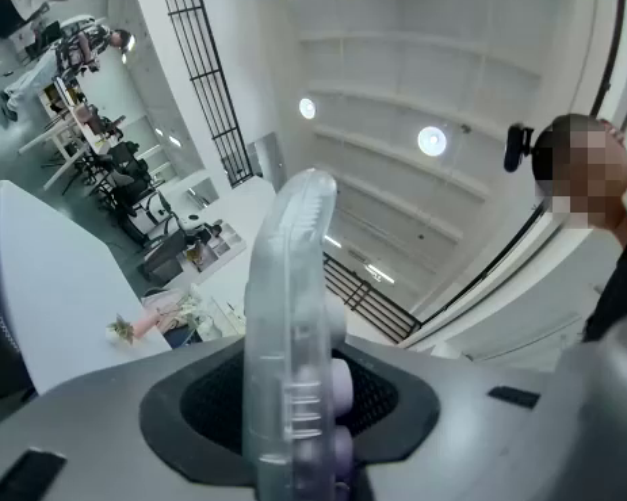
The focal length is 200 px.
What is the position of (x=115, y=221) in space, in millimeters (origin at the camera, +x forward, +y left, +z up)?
(2713, 3613, 496)

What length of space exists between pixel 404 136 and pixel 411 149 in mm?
364

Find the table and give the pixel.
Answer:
[50,286]

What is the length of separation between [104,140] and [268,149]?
4830mm

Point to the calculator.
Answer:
(301,299)

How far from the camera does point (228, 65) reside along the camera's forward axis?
320.1 centimetres

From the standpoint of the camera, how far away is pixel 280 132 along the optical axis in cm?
532.9

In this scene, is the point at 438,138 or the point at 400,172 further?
the point at 400,172

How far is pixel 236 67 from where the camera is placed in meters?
3.349

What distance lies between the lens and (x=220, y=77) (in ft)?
10.695

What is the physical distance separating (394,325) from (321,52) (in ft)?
22.699

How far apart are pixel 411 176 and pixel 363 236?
271.4 centimetres

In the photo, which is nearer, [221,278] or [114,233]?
[114,233]

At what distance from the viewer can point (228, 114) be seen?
156.86 inches

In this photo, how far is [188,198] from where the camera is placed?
502.9cm

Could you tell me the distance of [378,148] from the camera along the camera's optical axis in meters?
4.826

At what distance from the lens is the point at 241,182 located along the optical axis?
5555 mm

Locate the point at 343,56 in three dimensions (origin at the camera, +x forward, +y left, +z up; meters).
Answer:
(3.664, -0.868, 4.513)

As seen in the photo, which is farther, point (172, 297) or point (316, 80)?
point (316, 80)
